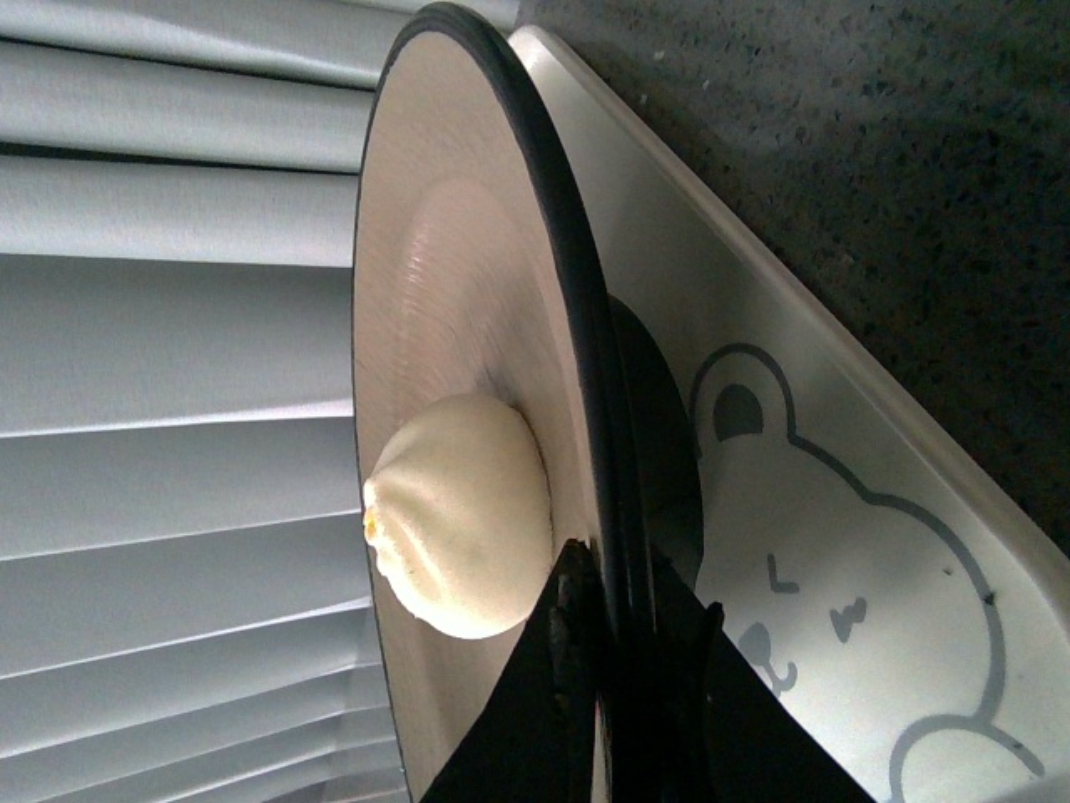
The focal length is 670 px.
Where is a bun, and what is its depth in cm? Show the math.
Position in the image: (460, 511)
Endpoints: (426, 407), (494, 635)
Apparent span = √((494 - 426)² + (635 - 407)²) = 238 px
Actual span ≈ 5.6 cm
Depth = focal length · actual span / apparent span = 670 · 5.6 / 238 = 15.8 cm
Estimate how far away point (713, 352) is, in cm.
15.4
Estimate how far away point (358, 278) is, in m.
0.24
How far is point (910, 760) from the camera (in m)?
0.11
